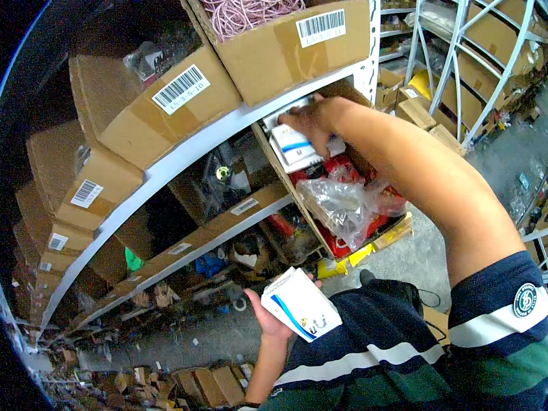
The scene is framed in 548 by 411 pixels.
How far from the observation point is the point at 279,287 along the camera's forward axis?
33.5 cm

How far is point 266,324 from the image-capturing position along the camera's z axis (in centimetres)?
36.8

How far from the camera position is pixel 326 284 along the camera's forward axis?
134.8 centimetres

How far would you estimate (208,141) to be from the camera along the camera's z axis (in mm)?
263

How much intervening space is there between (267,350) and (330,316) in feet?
0.542

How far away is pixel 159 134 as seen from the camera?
19.6 centimetres

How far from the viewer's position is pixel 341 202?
1.111 feet

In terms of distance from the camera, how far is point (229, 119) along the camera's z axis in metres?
0.252

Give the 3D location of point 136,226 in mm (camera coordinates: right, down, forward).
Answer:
(-360, 55, 460)

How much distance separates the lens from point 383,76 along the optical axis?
1.492 meters

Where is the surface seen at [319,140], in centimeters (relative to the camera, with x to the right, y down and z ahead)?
(7.8, -11.4, 35.1)

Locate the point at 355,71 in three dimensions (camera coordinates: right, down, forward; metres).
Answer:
(0.111, -0.194, 0.240)

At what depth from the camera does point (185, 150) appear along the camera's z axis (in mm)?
266
